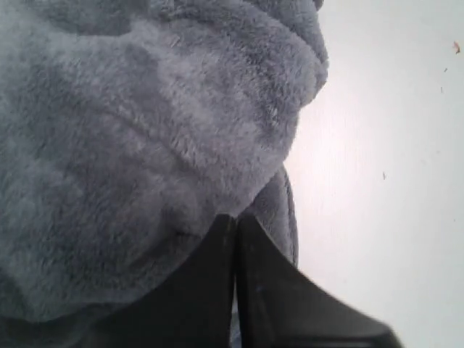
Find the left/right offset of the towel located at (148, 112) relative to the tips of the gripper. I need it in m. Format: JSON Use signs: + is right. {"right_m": -0.038}
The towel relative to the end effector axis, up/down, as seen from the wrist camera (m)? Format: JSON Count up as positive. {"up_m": 0.037}
